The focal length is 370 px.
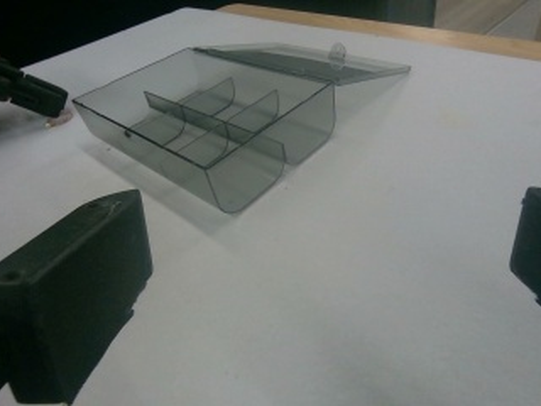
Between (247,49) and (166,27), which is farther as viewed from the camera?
(166,27)

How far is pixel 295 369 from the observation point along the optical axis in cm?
16.3

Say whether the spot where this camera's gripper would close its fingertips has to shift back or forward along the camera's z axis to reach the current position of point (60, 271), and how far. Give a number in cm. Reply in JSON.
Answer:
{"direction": "back", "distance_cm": 5.0}

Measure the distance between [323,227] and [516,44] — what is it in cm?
36.9

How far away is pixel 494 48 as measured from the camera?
15.88 inches

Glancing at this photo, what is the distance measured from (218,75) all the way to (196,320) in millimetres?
250

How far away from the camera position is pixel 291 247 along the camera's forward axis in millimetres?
216

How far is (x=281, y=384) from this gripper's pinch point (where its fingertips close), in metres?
0.088

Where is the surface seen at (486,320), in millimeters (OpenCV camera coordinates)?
(99, 54, 160)

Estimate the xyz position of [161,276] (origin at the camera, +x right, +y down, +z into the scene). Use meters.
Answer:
(-0.062, 0.043, 0.219)

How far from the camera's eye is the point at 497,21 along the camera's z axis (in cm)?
212.3

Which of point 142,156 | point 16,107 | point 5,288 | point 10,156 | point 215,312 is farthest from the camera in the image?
point 16,107

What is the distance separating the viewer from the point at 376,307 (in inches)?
6.96

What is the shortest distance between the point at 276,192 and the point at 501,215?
0.464 ft

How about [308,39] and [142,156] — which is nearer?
[142,156]

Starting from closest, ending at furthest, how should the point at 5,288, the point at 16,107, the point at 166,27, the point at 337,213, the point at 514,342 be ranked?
the point at 5,288, the point at 514,342, the point at 337,213, the point at 16,107, the point at 166,27

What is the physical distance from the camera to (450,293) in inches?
6.84

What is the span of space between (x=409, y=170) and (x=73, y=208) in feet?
0.806

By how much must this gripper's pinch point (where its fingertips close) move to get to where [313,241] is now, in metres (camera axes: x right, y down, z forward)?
(0.007, 0.016, 0.106)

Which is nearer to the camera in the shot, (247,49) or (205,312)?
(205,312)

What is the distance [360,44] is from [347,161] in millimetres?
227

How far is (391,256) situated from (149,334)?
5.23 inches

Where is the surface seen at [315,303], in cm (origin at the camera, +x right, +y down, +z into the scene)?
(2.3, 5.1, 18.6)

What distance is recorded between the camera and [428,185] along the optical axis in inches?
9.14

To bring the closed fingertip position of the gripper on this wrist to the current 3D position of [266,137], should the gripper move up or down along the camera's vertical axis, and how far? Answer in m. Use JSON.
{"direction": "up", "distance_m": 0.048}

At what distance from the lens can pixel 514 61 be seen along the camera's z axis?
0.333 metres

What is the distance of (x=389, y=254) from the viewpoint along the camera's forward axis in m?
0.198
